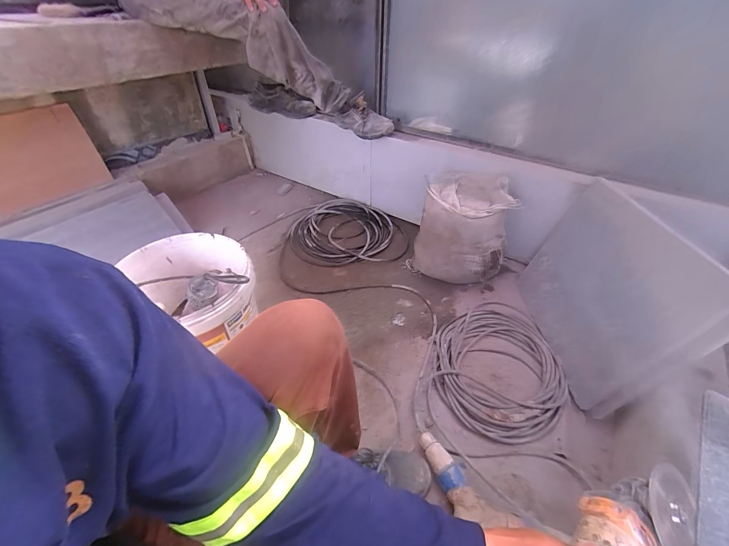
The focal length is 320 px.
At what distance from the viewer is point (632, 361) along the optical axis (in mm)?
676

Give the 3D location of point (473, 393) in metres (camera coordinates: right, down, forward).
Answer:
(0.282, 0.311, 0.818)

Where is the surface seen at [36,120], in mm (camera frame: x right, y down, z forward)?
(-1147, -535, 1110)

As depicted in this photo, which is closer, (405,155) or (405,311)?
(405,311)

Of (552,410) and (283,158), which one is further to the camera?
(283,158)

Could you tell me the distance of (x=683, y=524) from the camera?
0.380 metres

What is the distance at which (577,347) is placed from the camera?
820 mm

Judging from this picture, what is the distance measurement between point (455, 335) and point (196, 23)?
1187mm

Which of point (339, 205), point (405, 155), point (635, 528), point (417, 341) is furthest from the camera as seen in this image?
point (339, 205)

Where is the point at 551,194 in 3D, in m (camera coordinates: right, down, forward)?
(0.601, -0.252, 1.016)

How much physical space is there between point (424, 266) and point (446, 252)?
0.115 m

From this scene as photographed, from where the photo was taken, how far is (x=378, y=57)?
1149 millimetres

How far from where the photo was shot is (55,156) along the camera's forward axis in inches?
45.43

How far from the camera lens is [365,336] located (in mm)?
970

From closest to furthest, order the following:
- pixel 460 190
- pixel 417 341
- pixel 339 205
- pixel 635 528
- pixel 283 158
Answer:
pixel 635 528
pixel 417 341
pixel 460 190
pixel 339 205
pixel 283 158

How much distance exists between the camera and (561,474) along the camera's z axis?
691mm

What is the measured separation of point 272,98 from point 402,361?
1.190 metres

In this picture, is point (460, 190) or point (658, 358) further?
point (460, 190)

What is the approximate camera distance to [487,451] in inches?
28.54

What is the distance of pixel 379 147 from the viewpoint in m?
1.254

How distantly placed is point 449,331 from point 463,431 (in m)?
0.290

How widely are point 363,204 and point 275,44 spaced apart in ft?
2.282

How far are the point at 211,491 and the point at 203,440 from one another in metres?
0.047
